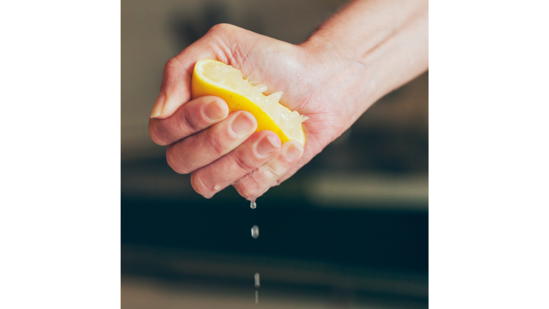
* **nearer to lens (the spot at x=390, y=38 / the spot at x=204, y=91):** The spot at x=204, y=91.
* **the spot at x=182, y=88 to the yellow lemon located at x=247, y=99 straight line:** 4.0 cm.
* **measured depth of the yellow lemon located at x=247, y=99:** 24.3 cm.
* **depth of the spot at x=182, y=88:** 25.4 cm.
* **3D dist the spot at x=204, y=91 to the spot at x=390, y=38:** 16.6 cm.
* **the spot at x=221, y=116 depth:** 24.6 cm.
